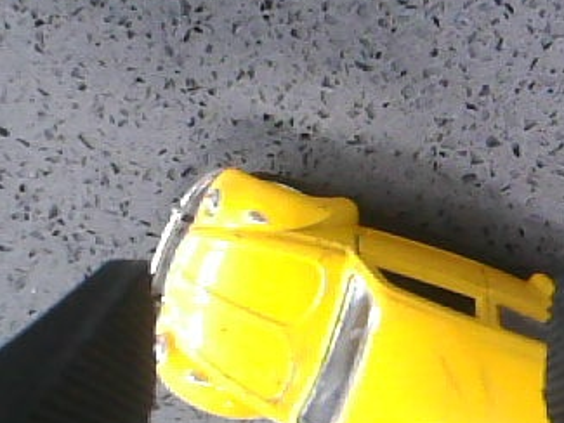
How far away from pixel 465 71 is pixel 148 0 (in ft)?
0.242

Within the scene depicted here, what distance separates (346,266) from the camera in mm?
161

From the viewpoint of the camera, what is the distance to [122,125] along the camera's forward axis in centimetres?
19.8

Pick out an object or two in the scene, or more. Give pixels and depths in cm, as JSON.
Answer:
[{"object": "beetle", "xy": [360, 357], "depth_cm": 15.8}]

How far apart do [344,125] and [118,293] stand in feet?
0.322

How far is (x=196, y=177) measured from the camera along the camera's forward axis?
0.648ft

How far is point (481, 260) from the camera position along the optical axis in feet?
0.637

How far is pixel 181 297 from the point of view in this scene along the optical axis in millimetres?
167

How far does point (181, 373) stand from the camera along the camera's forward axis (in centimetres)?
17.2

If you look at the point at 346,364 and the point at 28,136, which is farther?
the point at 28,136

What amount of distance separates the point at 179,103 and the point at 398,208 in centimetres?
5.5

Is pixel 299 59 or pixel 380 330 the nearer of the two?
pixel 380 330

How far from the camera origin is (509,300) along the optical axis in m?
0.167

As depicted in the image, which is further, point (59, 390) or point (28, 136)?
point (28, 136)

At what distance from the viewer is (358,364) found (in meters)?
0.159

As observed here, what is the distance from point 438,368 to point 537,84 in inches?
2.78

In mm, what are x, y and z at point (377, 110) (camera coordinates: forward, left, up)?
(191, -22, 23)

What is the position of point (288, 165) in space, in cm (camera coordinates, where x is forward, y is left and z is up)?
(19.5, -0.2, 1.0)
